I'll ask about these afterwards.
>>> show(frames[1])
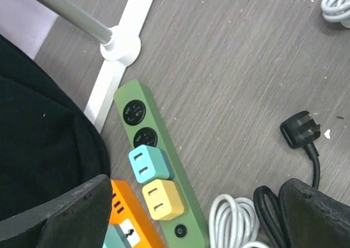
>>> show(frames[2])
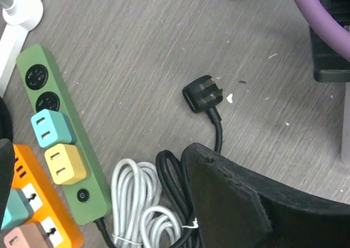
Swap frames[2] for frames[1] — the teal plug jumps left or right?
right
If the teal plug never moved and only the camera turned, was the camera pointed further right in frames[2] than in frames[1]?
yes
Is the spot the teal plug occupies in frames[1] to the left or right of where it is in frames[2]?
right
